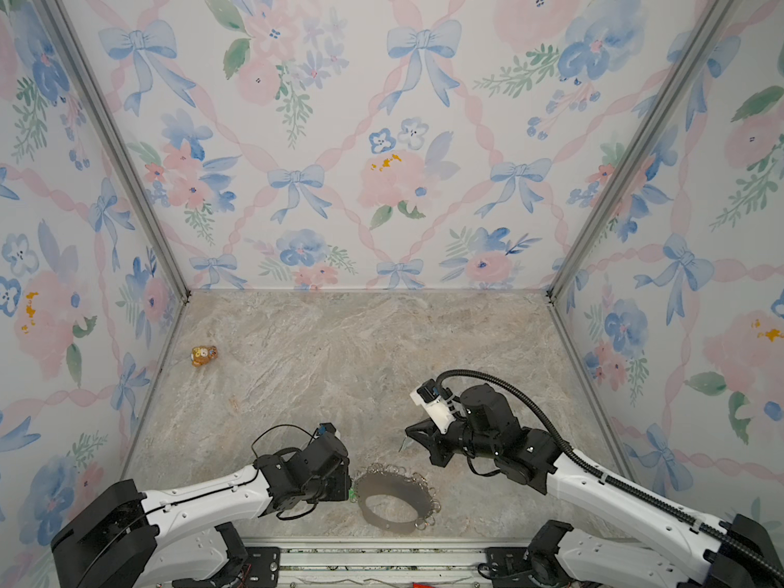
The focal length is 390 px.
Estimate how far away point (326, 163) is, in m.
0.951
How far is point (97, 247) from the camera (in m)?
0.845
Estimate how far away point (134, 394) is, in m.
0.998
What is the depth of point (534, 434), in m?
0.599
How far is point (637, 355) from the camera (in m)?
0.918
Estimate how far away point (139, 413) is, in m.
1.020
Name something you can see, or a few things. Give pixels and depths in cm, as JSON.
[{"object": "small brown bear toy", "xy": [200, 355], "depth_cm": 103.6}]
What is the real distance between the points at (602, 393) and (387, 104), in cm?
93.2
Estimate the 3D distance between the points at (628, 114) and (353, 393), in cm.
89.2
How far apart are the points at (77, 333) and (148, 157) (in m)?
0.451
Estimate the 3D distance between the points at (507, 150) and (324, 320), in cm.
65.0
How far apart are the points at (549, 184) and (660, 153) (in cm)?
22.2
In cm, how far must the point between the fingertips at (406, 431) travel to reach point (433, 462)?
9.7
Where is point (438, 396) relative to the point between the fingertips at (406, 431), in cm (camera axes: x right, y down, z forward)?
4.2, -8.7, -10.0
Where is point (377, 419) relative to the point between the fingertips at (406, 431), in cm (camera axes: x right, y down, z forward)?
-4.4, 1.5, 17.9
